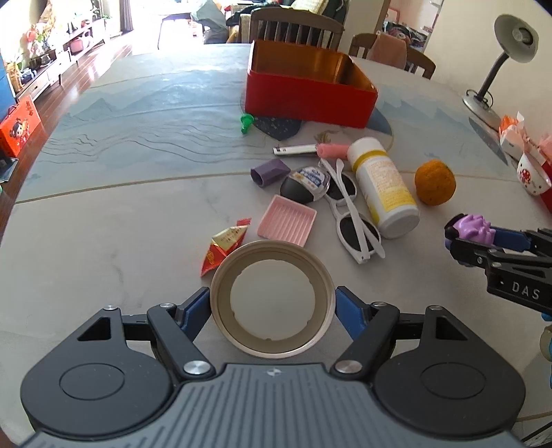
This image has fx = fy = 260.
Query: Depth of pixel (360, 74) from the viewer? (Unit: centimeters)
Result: Approximately 35.5 centimeters.
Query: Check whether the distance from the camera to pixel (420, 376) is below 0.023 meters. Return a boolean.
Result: False
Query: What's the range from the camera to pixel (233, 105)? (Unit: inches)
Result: Approximately 13.2 inches.
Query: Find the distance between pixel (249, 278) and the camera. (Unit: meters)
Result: Approximately 0.151 meters.
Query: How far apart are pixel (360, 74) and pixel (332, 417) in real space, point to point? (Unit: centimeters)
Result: Approximately 45.0 centimeters.
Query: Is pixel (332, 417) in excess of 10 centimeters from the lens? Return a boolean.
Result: False
